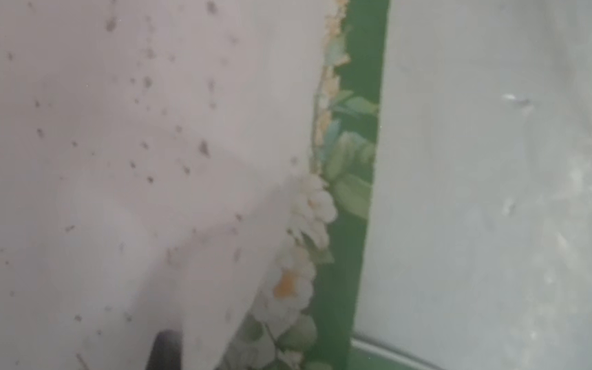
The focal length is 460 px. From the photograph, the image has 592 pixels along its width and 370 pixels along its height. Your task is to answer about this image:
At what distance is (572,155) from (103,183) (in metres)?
0.09

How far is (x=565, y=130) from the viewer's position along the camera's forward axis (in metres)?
0.10

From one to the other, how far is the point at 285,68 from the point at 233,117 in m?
0.01

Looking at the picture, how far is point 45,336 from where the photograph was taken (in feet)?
0.33

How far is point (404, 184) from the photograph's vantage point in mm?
98

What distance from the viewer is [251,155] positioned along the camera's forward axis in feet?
0.30

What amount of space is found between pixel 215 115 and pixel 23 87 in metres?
0.04

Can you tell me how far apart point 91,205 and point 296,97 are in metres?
0.05

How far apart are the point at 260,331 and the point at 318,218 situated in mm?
24

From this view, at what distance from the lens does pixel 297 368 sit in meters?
0.10

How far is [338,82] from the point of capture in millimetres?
92

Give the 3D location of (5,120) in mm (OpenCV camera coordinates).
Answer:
(-65, -13, 92)

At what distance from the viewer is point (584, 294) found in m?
0.10

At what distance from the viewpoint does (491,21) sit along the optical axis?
92 mm

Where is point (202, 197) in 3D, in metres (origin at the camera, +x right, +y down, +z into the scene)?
(-0.019, 0.002, 0.094)

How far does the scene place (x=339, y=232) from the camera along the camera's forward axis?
0.316ft

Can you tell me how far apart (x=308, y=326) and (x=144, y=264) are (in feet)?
0.11

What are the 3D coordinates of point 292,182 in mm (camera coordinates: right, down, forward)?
(-1, -1, 94)
